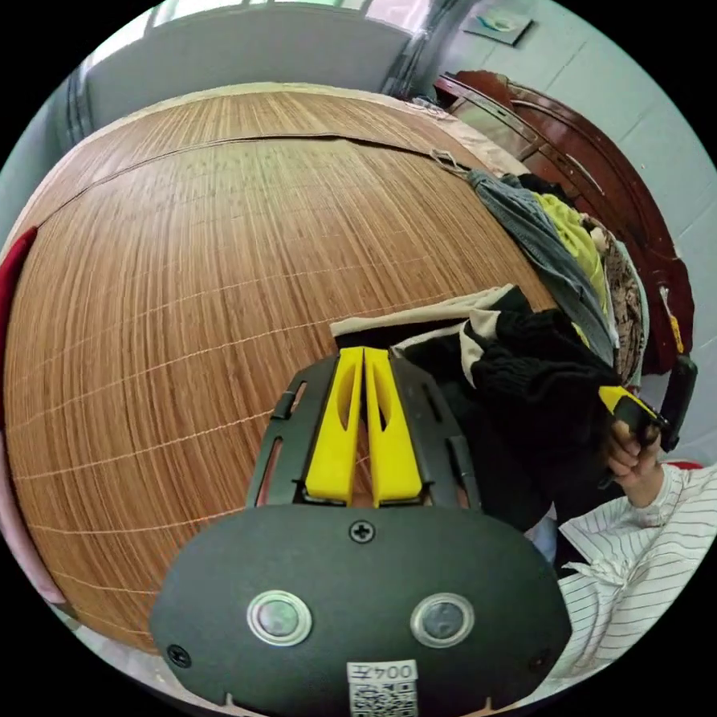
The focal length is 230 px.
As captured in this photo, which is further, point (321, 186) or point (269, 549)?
point (321, 186)

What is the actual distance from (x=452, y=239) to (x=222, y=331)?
46.0cm

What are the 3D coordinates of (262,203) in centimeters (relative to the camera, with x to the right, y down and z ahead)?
(-16.0, -25.4, 30.2)

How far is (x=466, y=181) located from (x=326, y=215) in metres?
0.617

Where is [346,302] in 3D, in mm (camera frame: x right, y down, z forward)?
(-16, -73, 289)

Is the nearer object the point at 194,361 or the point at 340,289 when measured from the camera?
the point at 194,361

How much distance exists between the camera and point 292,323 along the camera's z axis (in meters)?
0.256

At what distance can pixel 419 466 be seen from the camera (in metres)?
0.068

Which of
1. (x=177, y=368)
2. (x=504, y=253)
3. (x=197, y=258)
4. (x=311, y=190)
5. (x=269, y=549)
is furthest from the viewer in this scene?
(x=504, y=253)

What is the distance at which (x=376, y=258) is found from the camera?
33.3 cm

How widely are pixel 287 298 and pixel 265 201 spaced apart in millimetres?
202

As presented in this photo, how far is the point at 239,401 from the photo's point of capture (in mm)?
211

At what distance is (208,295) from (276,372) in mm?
131

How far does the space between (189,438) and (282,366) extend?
12.5 cm

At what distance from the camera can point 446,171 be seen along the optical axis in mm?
569

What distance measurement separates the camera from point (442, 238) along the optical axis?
0.409 meters

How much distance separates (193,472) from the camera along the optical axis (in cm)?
17.2

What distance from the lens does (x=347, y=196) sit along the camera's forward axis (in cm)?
36.7

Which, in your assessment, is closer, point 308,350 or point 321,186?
point 308,350

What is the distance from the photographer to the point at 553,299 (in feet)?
1.687

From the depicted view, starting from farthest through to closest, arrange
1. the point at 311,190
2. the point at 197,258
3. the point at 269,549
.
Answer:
the point at 311,190
the point at 197,258
the point at 269,549

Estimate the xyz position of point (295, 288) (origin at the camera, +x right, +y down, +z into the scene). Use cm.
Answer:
(-8.0, -8.8, 27.2)

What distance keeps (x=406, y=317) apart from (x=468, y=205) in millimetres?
548
